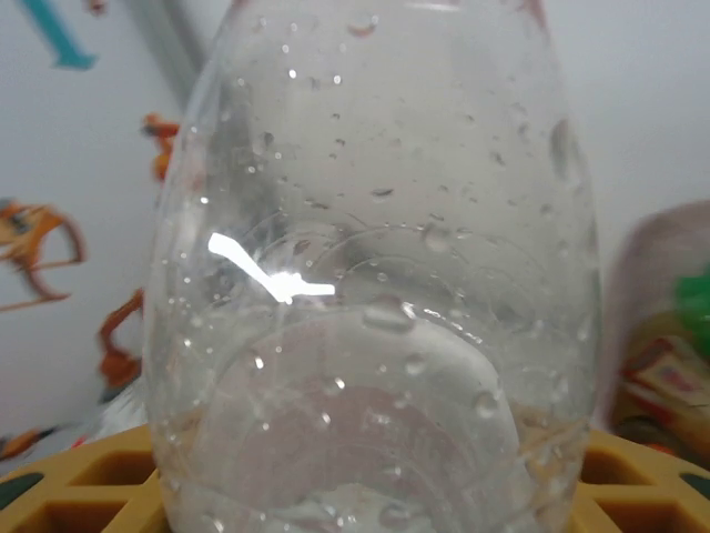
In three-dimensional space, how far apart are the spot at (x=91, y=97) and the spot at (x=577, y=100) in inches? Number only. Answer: 28.0
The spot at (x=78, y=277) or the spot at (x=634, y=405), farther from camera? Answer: spot at (x=78, y=277)
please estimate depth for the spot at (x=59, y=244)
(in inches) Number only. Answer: 28.3
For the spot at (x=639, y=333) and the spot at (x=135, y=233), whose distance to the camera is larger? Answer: spot at (x=135, y=233)
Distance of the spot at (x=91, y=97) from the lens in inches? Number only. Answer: 27.6
